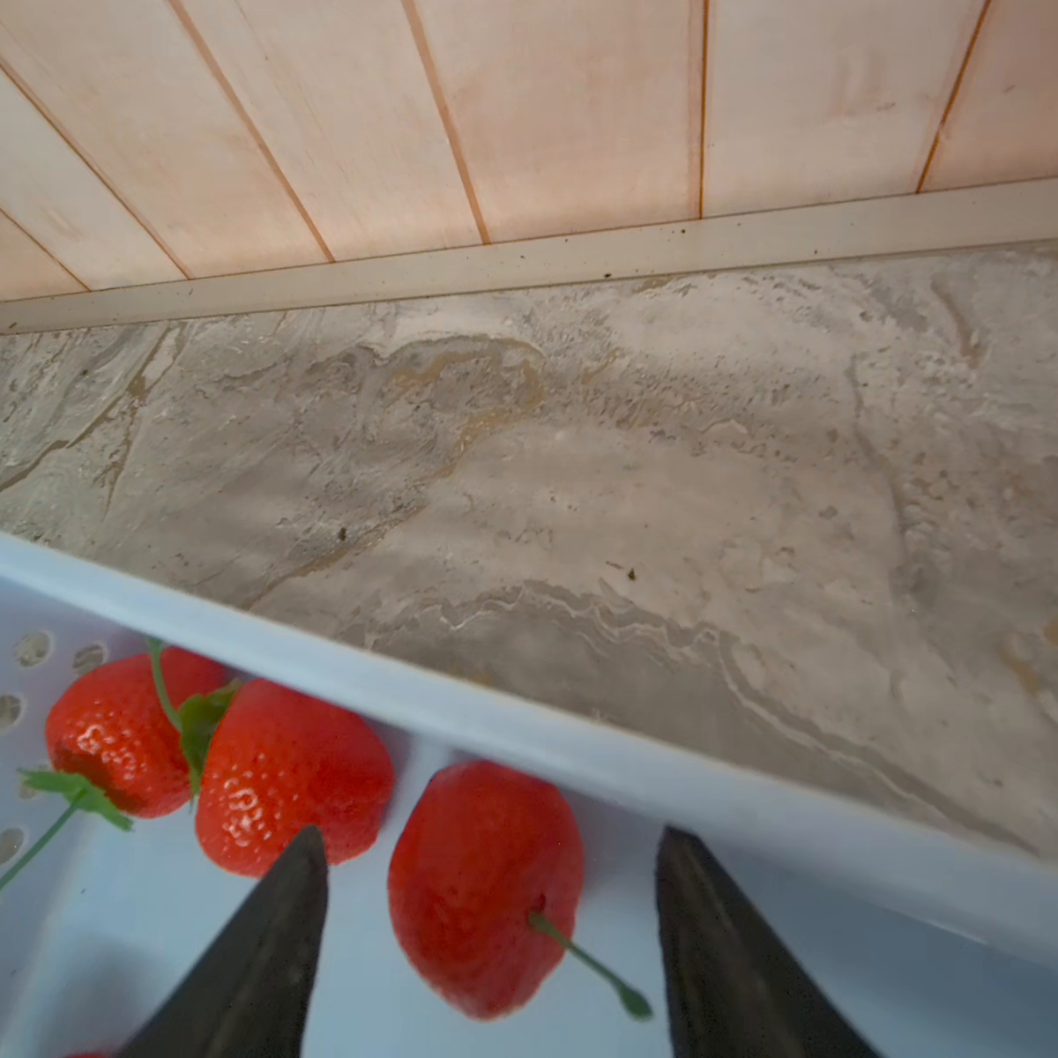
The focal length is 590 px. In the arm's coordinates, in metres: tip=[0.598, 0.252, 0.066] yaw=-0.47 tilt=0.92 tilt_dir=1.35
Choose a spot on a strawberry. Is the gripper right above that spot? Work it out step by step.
Strawberry: pixel (299, 762)
Spot straight below the gripper: (525, 854)
Offset right in the picture ~ -0.047 m
Offset up in the picture ~ 0.015 m
Picture right, in the arm's axes = (cos(yaw), sin(yaw)) = (cos(-0.47), sin(-0.47)) = (0.892, -0.453)
Picture up, in the arm's axes = (-sin(yaw), cos(yaw)) = (0.453, 0.892)
Move = offset right * picture right + offset up * picture up = -0.047 * (0.892, -0.453) + 0.015 * (0.453, 0.892) = (-0.035, 0.035) m
Target = tip + move = (0.598, 0.252) + (-0.035, 0.035) = (0.563, 0.287) m
Length of the move = sqrt((-0.035)**2 + 0.035**2) = 0.049 m
Lined up (within 0.02 m)? 0.049 >= 0.02, so no
